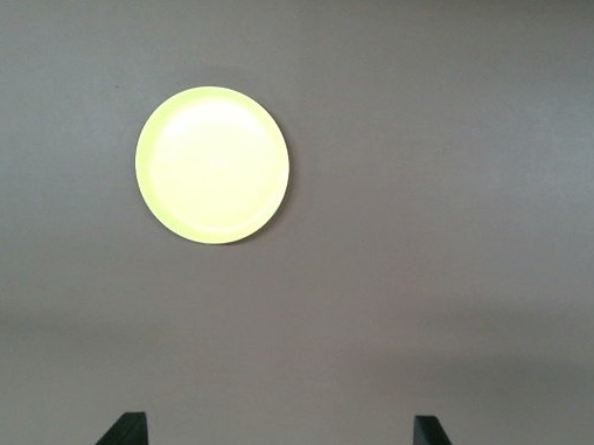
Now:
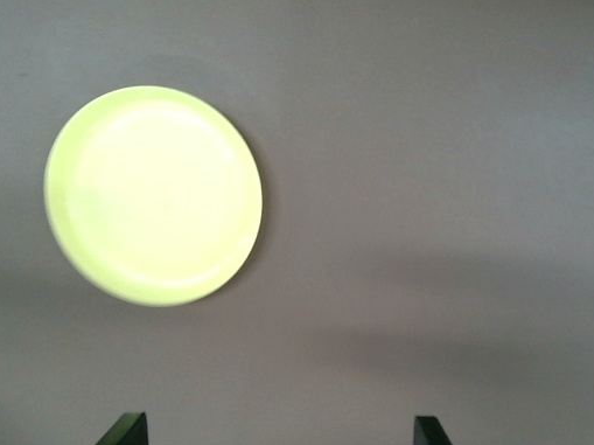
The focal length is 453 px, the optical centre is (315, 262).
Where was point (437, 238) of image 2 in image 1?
[417, 187]
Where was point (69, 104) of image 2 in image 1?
[150, 104]
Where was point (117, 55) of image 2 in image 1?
[183, 68]
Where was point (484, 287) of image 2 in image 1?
[456, 222]
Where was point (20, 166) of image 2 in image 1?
[115, 150]
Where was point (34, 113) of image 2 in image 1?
[125, 112]
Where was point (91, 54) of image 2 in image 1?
[165, 69]
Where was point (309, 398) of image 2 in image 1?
[330, 316]
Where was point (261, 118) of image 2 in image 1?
[286, 106]
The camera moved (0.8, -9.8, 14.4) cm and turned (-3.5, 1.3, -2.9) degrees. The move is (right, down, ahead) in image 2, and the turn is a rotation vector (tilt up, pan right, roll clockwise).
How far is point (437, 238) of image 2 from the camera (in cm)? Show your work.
Match in image 1: (417, 187)
Lens distortion: small
Without the rotation = (417, 187) rotated by (3.5, -1.3, 2.9) degrees = (412, 164)
Disparity in y = 164 - 238 = -74 px
Pixels from centre = 164 - 262 = -98 px
Depth = (focal length · move down - pixels from centre · move ahead) / disparity = (453 · (-9.8) - (-98) · 14.4) / (-74) = (-4439.4 - (-1411.2)) / (-74) = -3028.2 / (-74) = 40.9 cm
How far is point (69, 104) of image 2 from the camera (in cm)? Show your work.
Match in image 1: (150, 104)
Lens distortion: small
Without the rotation = (150, 104) rotated by (3.5, -1.3, 2.9) degrees = (143, 62)
Disparity in x = 143 - 69 = 74 px
Pixels from centre = 143 - 315 = -172 px
Depth = (focal length · move right - pixels from centre · move ahead) / disparity = (453 · 0.8 - (-172) · 14.4) / 74 = (362.4 - (-2476.8)) / 74 = 2839.2 / 74 = 38.4 cm
